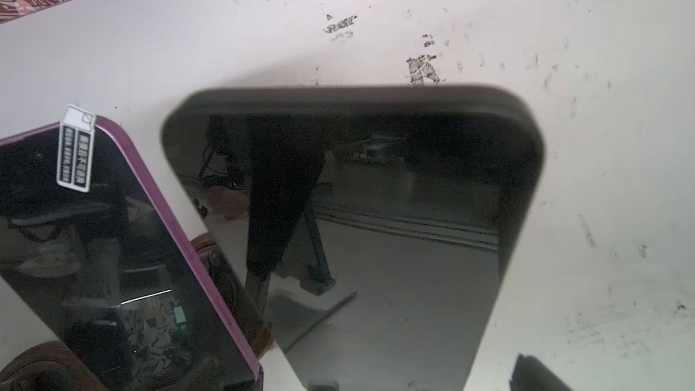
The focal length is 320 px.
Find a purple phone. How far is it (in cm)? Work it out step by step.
Pixel: (94, 254)
Endpoints: (31, 307), (177, 222)
Size in pixels = √((177 - 31)² + (307 - 222)²) = 169 px
Real size ≈ 7.4 cm
Depth = focal length × real size / size in pixels = 320 × 7.4 / 169 = 14.0 cm
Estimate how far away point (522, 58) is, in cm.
25.5
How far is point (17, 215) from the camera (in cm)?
12.0
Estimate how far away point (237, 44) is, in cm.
29.4
